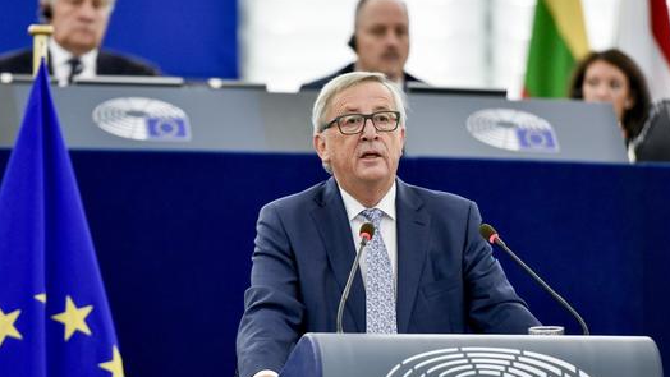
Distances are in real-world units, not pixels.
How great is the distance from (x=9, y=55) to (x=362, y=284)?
4.91 metres

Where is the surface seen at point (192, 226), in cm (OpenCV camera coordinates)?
(-44, 12, 929)

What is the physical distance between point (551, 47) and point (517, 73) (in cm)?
483

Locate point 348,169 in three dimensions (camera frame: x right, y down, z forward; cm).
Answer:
(3, -5, 718)

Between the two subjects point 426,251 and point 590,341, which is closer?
point 590,341

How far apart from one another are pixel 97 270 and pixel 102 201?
46.1 inches

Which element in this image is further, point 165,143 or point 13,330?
point 165,143

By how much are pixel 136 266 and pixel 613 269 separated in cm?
156

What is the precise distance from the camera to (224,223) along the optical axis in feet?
30.5

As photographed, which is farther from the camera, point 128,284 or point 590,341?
point 128,284

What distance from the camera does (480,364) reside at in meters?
5.56

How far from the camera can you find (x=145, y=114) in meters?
9.76

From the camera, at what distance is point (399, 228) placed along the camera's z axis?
283 inches

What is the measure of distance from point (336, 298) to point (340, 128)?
1.39 ft

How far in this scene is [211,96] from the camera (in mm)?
10030

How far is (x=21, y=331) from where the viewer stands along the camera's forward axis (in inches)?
307

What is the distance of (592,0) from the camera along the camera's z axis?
19.4 m

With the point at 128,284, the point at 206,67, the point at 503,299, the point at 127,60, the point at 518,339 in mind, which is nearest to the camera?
the point at 518,339

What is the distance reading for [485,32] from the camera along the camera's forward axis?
64.2 feet

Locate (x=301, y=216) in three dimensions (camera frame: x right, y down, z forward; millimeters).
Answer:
(-81, 67, 7187)

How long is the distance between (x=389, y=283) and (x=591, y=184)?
8.80 ft

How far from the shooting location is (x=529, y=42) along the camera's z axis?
1458cm

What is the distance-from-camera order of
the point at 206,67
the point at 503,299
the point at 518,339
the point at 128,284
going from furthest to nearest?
the point at 206,67 → the point at 128,284 → the point at 503,299 → the point at 518,339
